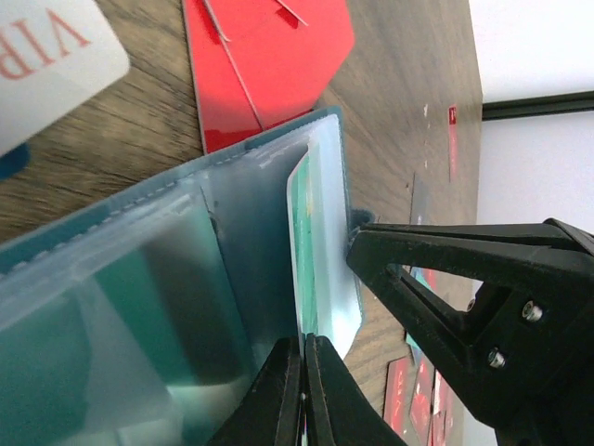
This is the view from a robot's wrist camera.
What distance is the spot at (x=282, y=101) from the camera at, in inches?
4.5 in
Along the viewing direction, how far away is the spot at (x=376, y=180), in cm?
20.0 cm
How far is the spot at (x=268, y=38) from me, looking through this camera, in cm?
10.7 cm
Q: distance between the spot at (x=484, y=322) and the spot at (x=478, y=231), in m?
0.038 m
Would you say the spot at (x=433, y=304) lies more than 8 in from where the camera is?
No
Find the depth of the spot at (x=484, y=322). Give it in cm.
14.5 cm
